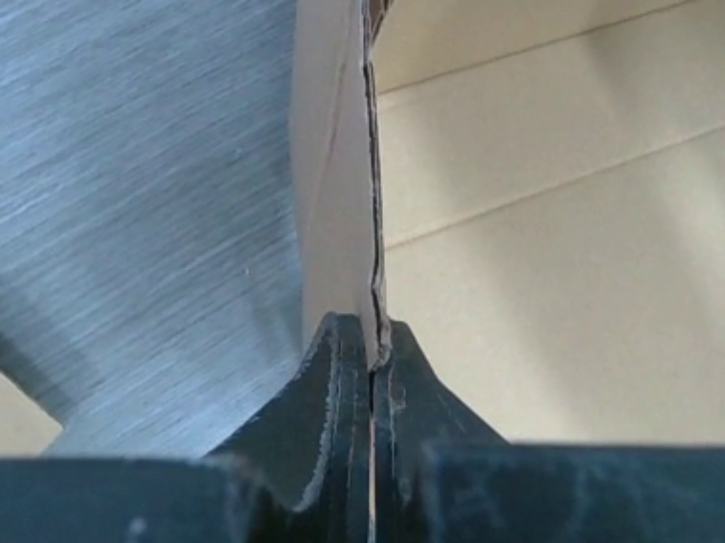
Of the surface at 461,31 and the surface at 505,232, the one nearer the lens is the surface at 461,31.
The distance from the camera to the surface at 712,10 comes out to 344 mm.
In this image, the depth of the surface at 196,64 is roughly 302 mm.
As far as I can tell, the surface at 69,423 is 297 mm from the camera.
Along the camera's viewing axis, the surface at 406,201 is 318 mm out.
The actual distance between the surface at 567,312 and the surface at 505,232 is close to 46 mm.
In camera coordinates, the surface at 567,312 has a depth of 335 mm.
